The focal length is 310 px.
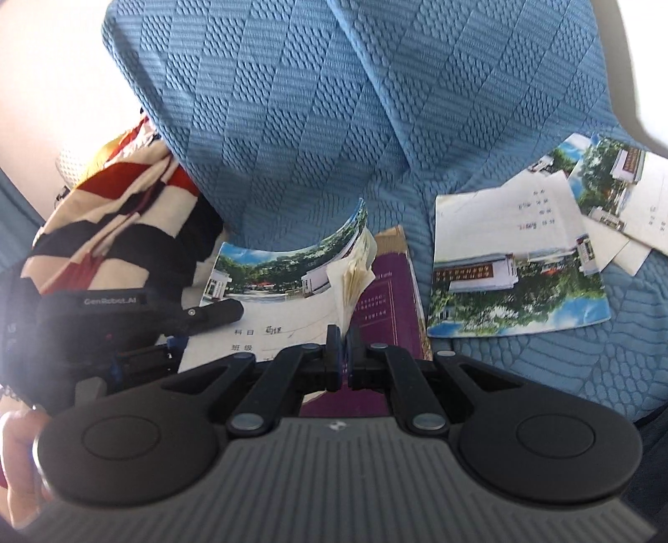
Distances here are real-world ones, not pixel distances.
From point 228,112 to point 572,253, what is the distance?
468mm

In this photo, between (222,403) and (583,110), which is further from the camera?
(583,110)

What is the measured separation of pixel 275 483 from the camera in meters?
0.040

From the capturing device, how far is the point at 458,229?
0.320 meters

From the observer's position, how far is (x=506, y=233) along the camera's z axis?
284mm

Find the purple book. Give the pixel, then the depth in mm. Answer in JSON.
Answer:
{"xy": [388, 293], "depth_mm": 270}

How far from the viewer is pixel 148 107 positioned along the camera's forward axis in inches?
15.23

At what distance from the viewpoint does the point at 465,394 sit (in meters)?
0.064

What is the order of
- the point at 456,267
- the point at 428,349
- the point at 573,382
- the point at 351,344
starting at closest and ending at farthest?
the point at 351,344, the point at 573,382, the point at 428,349, the point at 456,267

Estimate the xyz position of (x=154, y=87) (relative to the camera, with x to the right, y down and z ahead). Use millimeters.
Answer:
(-294, -275, 369)

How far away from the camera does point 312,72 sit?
0.347m

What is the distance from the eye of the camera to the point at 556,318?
208mm

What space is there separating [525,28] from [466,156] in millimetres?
203

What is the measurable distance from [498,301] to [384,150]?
0.260 metres

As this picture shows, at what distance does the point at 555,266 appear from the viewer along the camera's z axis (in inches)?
9.20

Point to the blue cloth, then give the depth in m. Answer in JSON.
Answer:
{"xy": [313, 105], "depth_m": 0.382}

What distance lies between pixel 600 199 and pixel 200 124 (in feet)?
1.792

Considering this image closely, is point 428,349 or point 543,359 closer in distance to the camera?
point 543,359

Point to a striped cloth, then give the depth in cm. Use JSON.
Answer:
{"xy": [113, 217], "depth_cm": 44.6}

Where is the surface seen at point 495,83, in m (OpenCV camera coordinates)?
(0.196, -0.224, 0.306)
